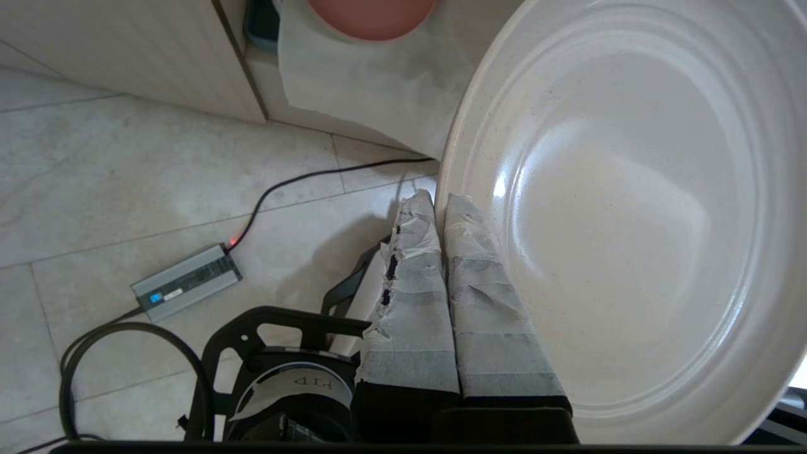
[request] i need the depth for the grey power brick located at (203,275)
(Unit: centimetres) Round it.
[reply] 97 cm
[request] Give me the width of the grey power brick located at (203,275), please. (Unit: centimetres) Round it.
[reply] 10 cm
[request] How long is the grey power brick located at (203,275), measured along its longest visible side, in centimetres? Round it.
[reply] 23 cm
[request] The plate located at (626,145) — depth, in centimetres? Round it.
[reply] 17 cm
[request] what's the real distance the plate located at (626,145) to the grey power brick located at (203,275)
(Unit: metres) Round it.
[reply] 0.99 m
